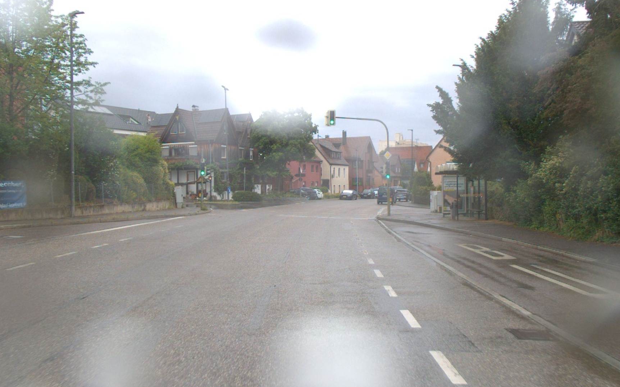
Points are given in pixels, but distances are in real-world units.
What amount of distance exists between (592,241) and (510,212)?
9363 mm

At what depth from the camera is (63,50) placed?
24208mm

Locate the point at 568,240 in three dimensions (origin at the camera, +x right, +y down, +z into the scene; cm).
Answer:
(718, 126, 1616)

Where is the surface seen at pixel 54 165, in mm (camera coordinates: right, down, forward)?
(-10863, -1118, 24715)

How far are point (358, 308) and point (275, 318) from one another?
131 centimetres

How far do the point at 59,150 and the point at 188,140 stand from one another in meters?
40.0

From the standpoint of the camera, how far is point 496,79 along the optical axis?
74.8ft

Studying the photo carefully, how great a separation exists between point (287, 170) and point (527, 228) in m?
47.9

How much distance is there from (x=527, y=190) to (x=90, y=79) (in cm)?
1876

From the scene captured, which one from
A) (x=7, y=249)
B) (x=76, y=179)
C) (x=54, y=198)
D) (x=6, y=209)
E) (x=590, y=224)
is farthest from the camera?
(x=76, y=179)

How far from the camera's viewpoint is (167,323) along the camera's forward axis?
6843 millimetres

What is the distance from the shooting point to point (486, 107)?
21.9 meters

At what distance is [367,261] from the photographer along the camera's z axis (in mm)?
13196

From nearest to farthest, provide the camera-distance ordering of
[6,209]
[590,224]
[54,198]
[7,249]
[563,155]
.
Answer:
[7,249] → [590,224] → [563,155] → [6,209] → [54,198]

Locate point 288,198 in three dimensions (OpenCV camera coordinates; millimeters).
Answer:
(-2480, 535, 66839)

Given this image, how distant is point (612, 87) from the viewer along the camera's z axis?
1178 centimetres

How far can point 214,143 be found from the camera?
2492 inches

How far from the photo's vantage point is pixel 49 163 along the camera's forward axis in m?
24.8

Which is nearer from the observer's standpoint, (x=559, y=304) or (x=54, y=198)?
(x=559, y=304)

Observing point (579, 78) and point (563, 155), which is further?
point (563, 155)

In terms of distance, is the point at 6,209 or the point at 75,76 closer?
the point at 6,209

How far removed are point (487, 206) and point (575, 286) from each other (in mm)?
18680

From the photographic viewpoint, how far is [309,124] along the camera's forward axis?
66282 mm
